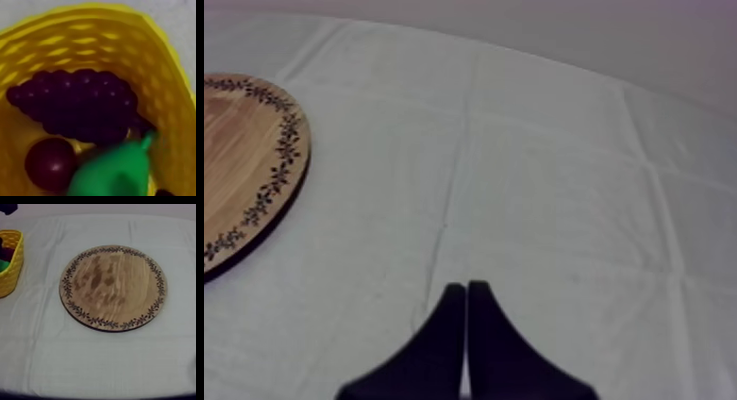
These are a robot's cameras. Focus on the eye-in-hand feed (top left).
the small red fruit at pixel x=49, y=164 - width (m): 0.04
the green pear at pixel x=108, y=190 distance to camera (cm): 21
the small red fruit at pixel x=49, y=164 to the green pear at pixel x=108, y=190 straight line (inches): 2
